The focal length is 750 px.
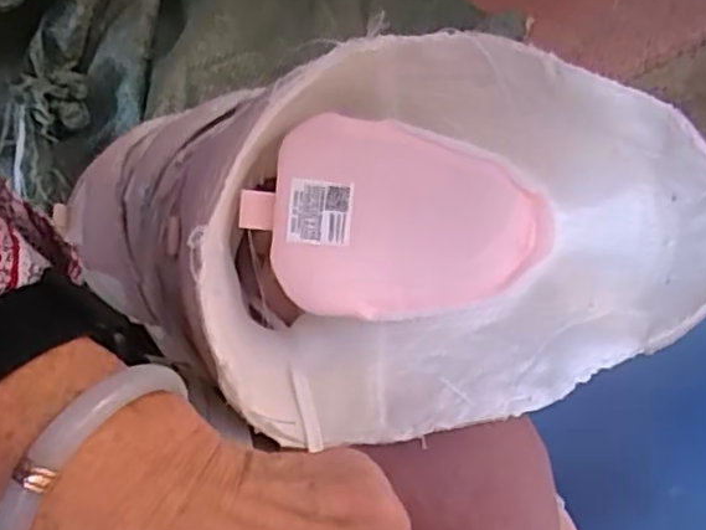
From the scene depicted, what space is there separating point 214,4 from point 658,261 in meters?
0.50

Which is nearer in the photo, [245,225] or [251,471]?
[251,471]

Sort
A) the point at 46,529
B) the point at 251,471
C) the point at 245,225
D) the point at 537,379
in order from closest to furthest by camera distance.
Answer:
the point at 46,529 < the point at 251,471 < the point at 537,379 < the point at 245,225

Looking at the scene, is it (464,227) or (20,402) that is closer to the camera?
(20,402)

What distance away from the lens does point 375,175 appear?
0.30 meters

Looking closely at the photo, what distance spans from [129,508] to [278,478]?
41mm

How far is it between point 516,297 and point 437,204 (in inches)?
1.94

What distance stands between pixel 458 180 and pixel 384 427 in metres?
0.10

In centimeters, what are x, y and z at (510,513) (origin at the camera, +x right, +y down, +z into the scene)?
(5.9, 9.3, 28.2)

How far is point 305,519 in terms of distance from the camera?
0.21 meters

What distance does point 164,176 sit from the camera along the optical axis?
37.1 cm

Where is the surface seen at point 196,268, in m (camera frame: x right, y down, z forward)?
(-0.053, 0.001, 0.259)

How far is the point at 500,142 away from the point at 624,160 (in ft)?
0.17

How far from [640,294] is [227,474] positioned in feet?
0.55

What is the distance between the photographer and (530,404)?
27.6 centimetres

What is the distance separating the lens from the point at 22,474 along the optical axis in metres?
0.19

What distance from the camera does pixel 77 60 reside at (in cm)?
67.8

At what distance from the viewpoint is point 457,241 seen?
303 mm

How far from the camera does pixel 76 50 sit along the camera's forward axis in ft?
2.21

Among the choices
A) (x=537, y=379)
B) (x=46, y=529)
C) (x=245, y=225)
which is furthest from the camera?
(x=245, y=225)

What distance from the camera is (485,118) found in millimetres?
304

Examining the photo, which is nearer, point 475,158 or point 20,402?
point 20,402

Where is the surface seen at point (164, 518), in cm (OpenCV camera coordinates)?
(-4.8, 6.5, 19.9)
